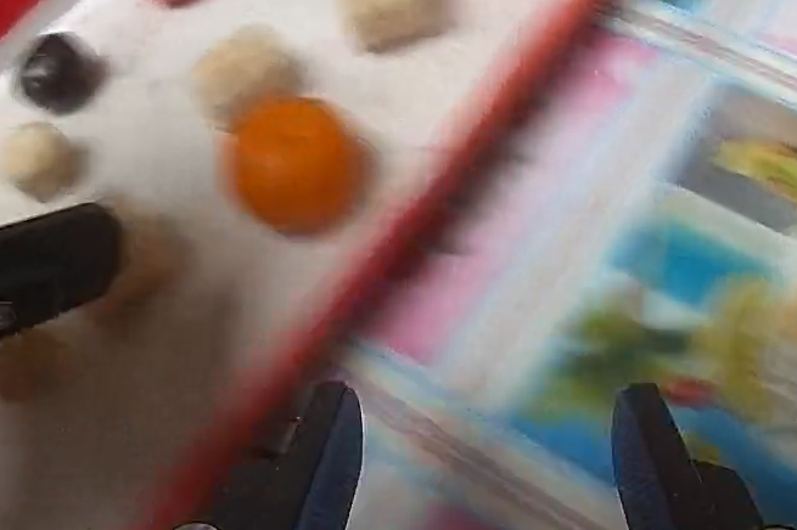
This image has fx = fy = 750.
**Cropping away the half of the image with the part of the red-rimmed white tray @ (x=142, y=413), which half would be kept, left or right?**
right

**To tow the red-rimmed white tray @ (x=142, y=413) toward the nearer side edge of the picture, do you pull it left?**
yes

